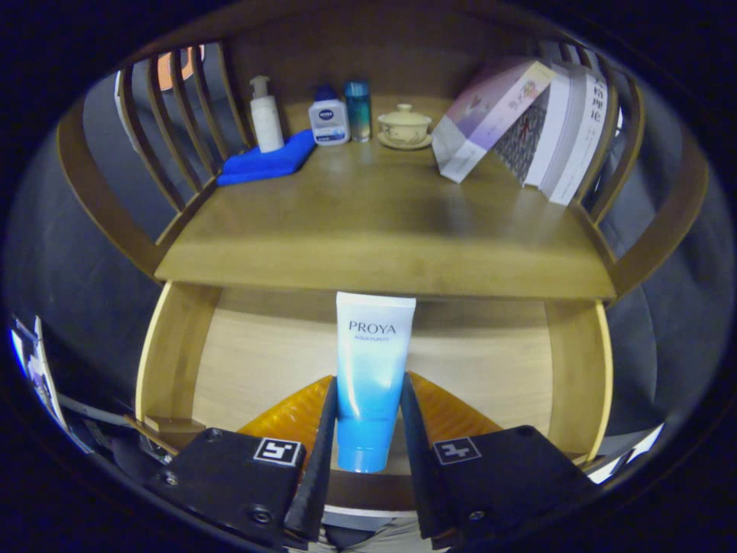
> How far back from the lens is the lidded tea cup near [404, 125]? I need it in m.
Its depth is about 0.291 metres.
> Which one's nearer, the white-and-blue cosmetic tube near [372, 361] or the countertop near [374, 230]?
The white-and-blue cosmetic tube sits closer.
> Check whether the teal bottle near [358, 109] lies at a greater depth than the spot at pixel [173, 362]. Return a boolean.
True
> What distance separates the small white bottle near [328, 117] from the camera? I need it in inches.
Depth: 12.2 inches.
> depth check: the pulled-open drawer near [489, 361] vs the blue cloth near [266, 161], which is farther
The blue cloth, by depth.
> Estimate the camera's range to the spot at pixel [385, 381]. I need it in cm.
12.1 centimetres, roughly.
